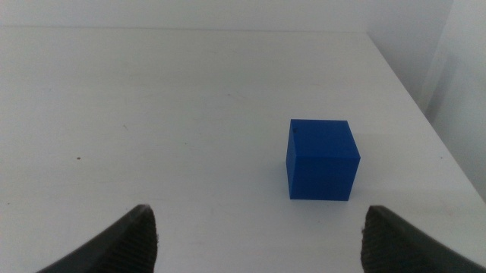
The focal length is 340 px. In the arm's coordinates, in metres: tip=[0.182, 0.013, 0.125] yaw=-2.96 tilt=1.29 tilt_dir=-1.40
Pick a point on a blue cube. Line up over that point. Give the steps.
Blue cube: pixel (323, 158)
Spot straight below the gripper: below the image
Error right in the image ~ 0.059 m
Error up in the image ~ 0.131 m
Image right, in the arm's axes = (cos(yaw), sin(yaw)) = (cos(-2.96), sin(-2.96)) = (-0.984, -0.181)
Image up, in the arm's axes = (-sin(yaw), cos(yaw)) = (0.181, -0.984)
Move = error right * image right + error up * image up = 0.059 * (-0.984, -0.181) + 0.131 * (0.181, -0.984) = (-0.034, -0.140) m
Target = tip + move = (0.182, 0.013) + (-0.034, -0.140) = (0.148, -0.127) m
Distance to move = sqrt((-0.034)**2 + (-0.140)**2) = 0.144 m
Already lined up (within 0.02 m)? 0.144 >= 0.02, so no
